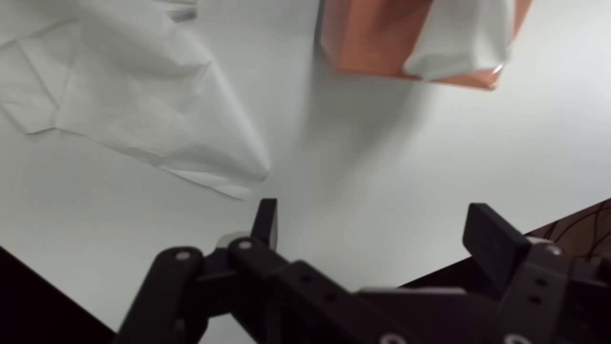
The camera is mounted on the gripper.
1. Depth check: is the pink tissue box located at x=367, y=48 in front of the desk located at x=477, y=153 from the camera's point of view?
Yes.
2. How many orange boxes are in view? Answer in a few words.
Just one orange box.
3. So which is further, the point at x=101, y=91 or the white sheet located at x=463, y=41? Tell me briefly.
The point at x=101, y=91, I'd say.
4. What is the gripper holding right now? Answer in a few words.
Nothing, it is empty.
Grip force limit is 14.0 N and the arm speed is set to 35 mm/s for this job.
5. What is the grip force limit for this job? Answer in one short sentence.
The grip force limit is 14.0 N.
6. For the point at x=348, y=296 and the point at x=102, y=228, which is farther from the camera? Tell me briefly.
It's the point at x=102, y=228.
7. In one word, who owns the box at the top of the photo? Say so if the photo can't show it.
Unknown
